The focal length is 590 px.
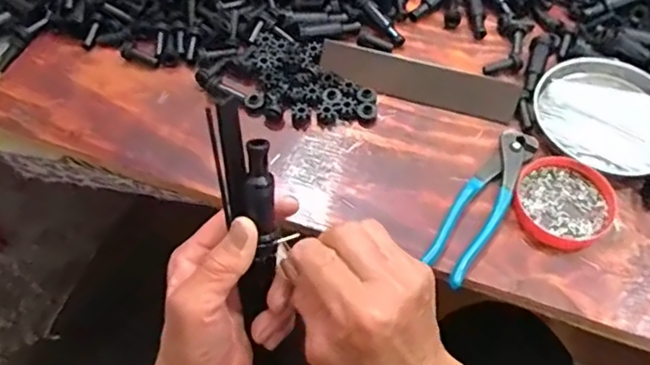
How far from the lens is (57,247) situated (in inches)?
48.33

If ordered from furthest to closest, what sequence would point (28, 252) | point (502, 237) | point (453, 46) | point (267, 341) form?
point (28, 252)
point (453, 46)
point (502, 237)
point (267, 341)

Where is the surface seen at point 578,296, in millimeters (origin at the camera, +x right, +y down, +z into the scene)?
(201, 91, 465)

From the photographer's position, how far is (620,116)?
56.5cm

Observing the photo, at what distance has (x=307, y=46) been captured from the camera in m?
0.596

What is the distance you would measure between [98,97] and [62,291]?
0.854m

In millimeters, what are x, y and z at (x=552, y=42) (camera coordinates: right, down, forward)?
(235, -144, 604)

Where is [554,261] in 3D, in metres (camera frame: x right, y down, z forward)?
(0.187, 0.065, 0.478)

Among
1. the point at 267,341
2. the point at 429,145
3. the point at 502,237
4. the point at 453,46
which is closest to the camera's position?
the point at 267,341

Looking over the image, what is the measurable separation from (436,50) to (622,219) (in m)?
0.249

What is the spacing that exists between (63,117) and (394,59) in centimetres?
32.9

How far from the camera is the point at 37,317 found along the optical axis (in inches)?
49.13

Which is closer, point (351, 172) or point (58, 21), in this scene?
point (351, 172)

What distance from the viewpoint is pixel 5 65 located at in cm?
61.5

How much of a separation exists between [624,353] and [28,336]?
4.115 ft

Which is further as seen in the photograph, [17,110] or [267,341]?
[17,110]

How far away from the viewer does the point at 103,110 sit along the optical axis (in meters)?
0.577

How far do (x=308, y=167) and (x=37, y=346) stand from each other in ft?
3.320

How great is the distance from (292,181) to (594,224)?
0.260 meters

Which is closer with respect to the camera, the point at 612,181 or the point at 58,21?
the point at 612,181

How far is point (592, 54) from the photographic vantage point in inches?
22.95

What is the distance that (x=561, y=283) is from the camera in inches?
18.45

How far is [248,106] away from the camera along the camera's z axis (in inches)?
22.26
